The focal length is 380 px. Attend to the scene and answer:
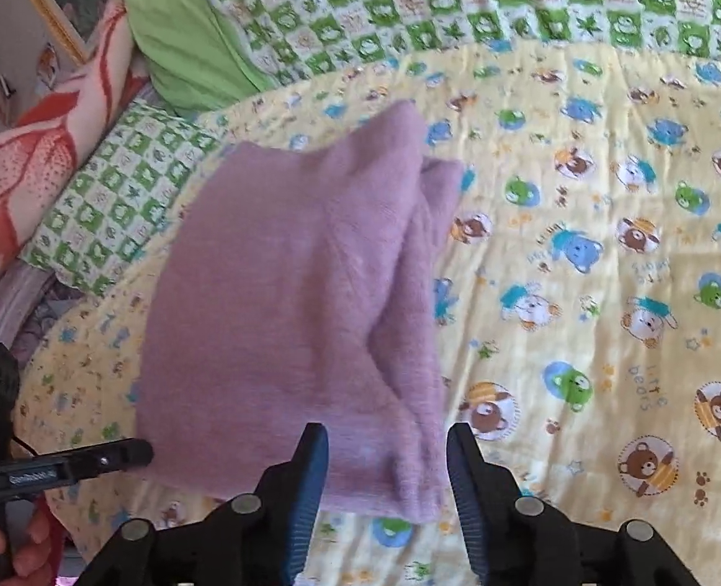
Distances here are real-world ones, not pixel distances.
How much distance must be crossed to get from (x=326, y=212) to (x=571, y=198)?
16.6cm

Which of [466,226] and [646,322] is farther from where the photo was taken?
[466,226]

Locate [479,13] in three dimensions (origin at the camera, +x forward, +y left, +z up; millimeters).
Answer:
(321, -120, 310)

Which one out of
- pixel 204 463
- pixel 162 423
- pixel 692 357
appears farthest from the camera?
pixel 162 423

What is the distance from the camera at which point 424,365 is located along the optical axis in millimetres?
167

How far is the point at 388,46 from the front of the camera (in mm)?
412

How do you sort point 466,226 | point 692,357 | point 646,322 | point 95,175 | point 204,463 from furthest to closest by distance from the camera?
point 95,175
point 466,226
point 204,463
point 646,322
point 692,357

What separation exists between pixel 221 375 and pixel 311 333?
6.8 cm

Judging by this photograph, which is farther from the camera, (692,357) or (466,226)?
(466,226)

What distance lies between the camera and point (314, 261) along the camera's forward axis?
0.20 m

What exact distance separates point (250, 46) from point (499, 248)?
476 millimetres

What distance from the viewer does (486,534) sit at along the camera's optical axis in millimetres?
65

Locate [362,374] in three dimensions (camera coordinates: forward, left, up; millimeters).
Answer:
(155, -1, -33)

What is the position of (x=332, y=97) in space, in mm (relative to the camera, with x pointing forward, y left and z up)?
(433, 38, 245)

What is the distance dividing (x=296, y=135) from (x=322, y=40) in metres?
0.15

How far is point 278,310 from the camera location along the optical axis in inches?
7.75

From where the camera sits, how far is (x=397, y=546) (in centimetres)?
15.7

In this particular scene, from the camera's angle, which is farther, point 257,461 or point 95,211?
point 95,211

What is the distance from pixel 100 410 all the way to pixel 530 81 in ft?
1.79

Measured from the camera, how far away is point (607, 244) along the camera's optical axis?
0.674 ft

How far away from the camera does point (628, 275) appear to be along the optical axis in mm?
190

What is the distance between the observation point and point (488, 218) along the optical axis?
0.834ft

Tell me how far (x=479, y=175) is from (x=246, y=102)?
43.1cm
